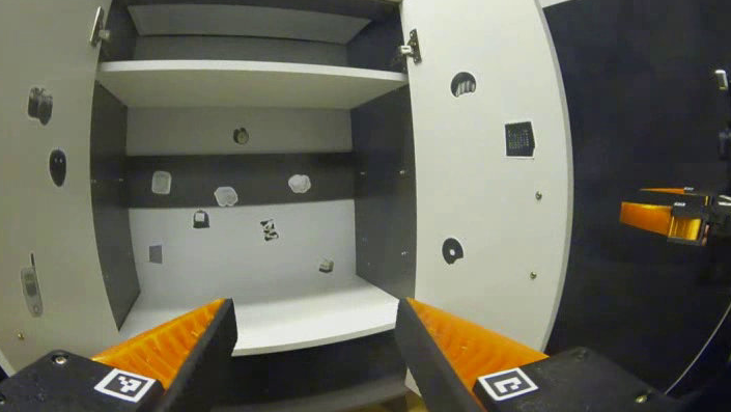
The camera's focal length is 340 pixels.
Question: Would you say the white cabinet at (x=262, y=84) lies more than 70 cm from where the camera is?
[A] No
[B] Yes
Answer: A

Question: Between pixel (x=552, y=157) and pixel (x=310, y=223), how much farther out is the latter?
[A] 136 cm
[B] 247 cm
[C] 42 cm
[D] 75 cm
Answer: C

Question: What's the distance from my viewpoint to pixel (x=483, y=333)?
[A] 48 cm
[B] 6 cm
[C] 24 cm
[D] 12 cm
Answer: D

Question: What depth would a depth sensor at the camera report for pixel (x=290, y=25)?
[A] 438 cm
[B] 219 cm
[C] 110 cm
[D] 55 cm
Answer: D

Question: If you measured straight from the white cabinet at (x=262, y=84) to pixel (x=392, y=57) with a ruler, what would you get?
[A] 17 cm
[B] 23 cm
Answer: B

Question: Check: pixel (x=139, y=132) nearer than 26 cm to camera?
[A] No
[B] Yes
Answer: A

